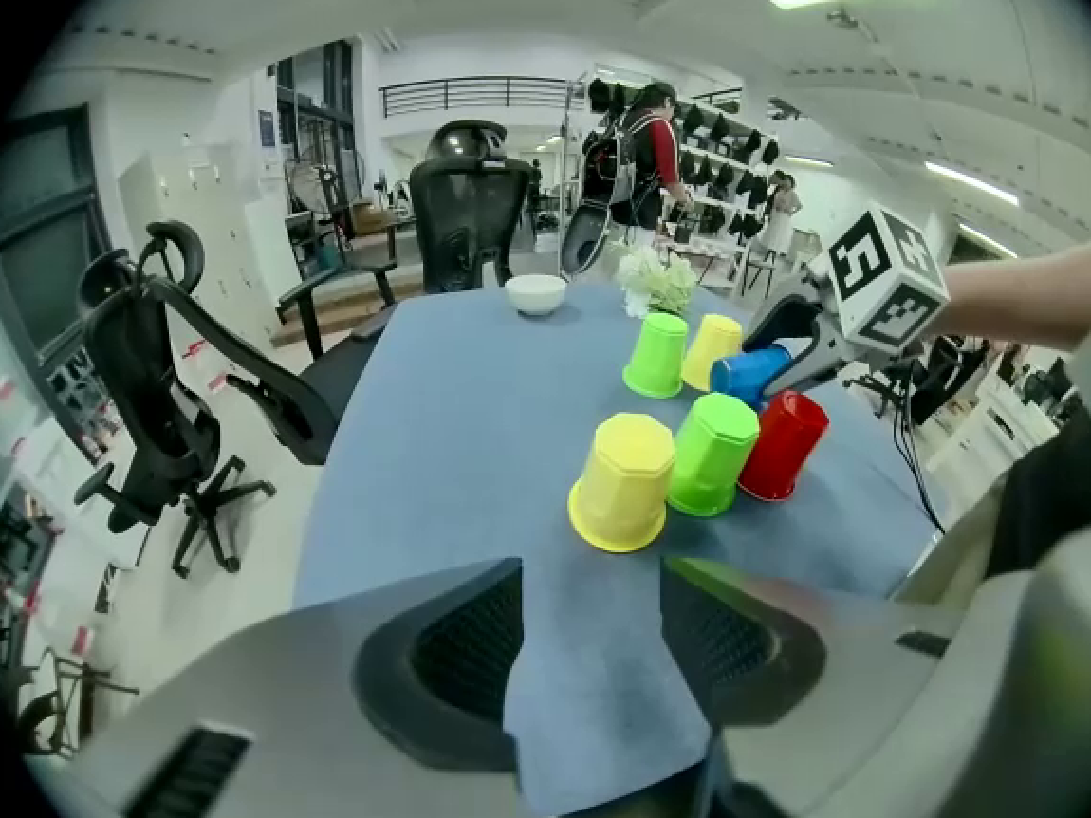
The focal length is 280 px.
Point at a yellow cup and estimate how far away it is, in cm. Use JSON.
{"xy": [615, 501], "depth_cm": 16.5}
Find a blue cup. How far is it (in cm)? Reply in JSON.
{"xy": [742, 376], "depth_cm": 27.6}
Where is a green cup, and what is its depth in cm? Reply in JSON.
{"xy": [718, 437], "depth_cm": 17.9}
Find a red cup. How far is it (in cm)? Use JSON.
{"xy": [794, 424], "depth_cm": 19.7}
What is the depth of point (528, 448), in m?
0.254
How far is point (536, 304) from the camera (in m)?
0.434
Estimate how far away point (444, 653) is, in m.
0.052
